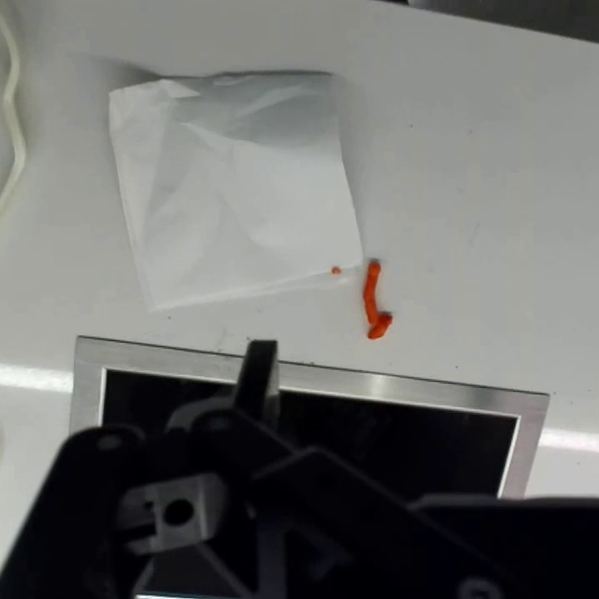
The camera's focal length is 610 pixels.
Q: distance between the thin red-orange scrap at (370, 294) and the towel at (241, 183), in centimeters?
Approximately 9.6 cm.

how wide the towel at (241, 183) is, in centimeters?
Approximately 12.2 cm.

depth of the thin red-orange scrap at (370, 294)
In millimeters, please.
Approximately 354 mm.

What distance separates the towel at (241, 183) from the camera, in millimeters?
Approximately 333 mm.

